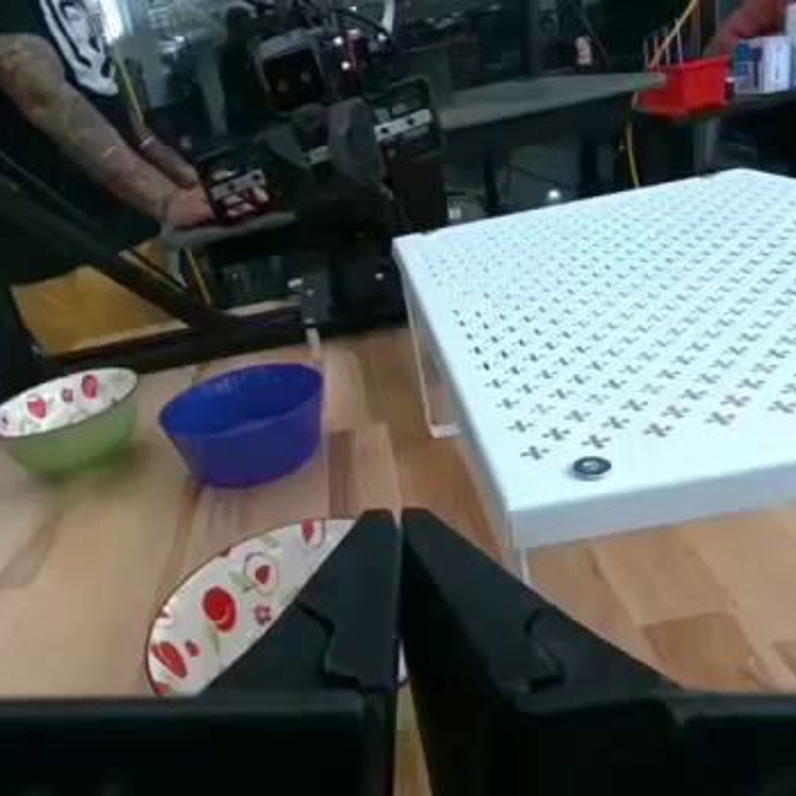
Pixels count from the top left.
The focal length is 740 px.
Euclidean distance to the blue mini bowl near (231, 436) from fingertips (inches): 14.7
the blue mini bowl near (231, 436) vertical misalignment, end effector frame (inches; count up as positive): -4.9
